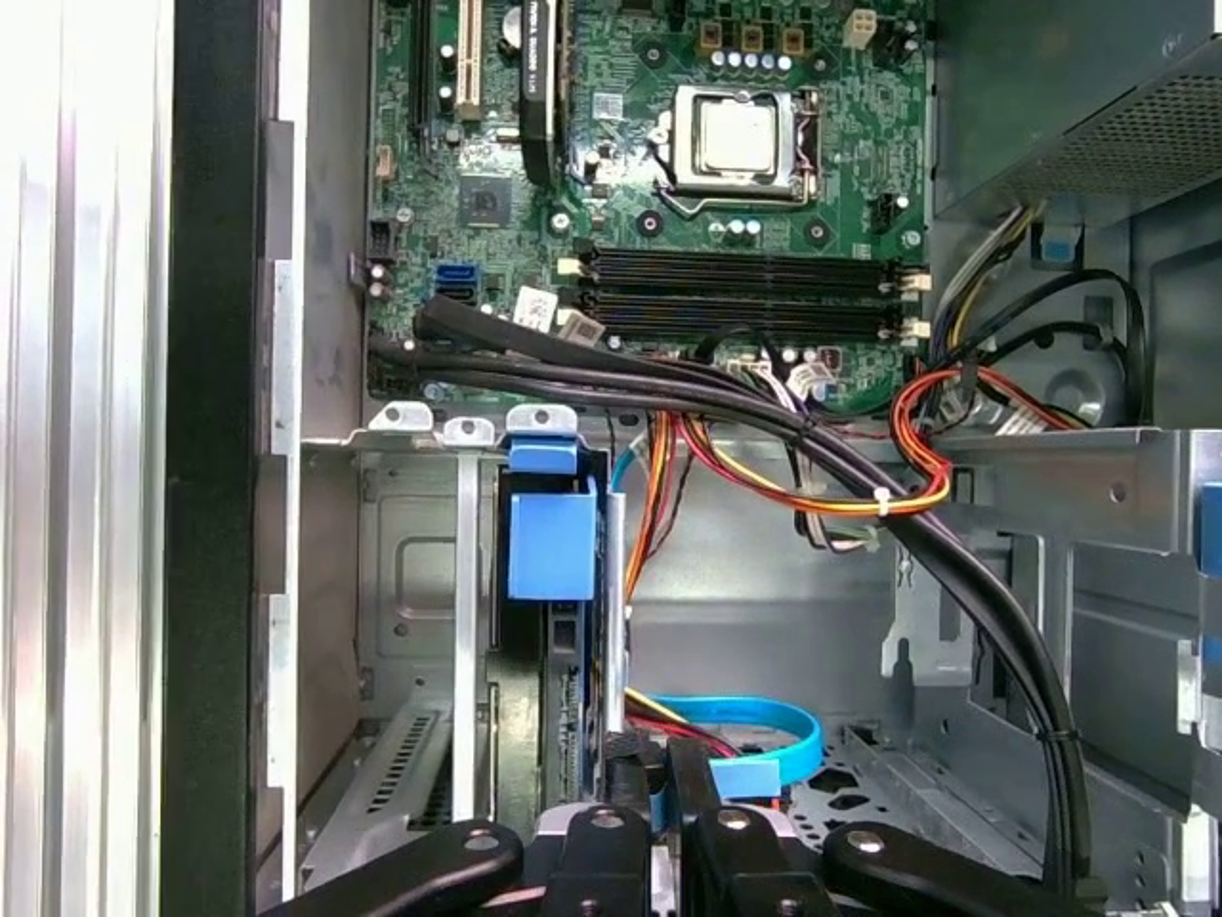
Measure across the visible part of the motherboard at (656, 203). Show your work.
True size ~ 24.5 cm
Opposite edges: (369, 201), (923, 205)
Apparent size = sqrt((923 - 369)**2 + (205 - 201)**2) = 554 px
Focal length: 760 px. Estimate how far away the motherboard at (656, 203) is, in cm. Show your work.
Depth = focal length * true size / apparent size = 760 * 24.5 / 554 = 33.6 cm
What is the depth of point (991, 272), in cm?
34.0
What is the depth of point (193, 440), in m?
0.163
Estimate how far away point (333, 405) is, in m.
0.268
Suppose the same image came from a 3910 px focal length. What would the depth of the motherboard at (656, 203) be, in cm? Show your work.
Depth = focal length * true size / apparent size = 3910 * 24.5 / 554 = 172.9 cm
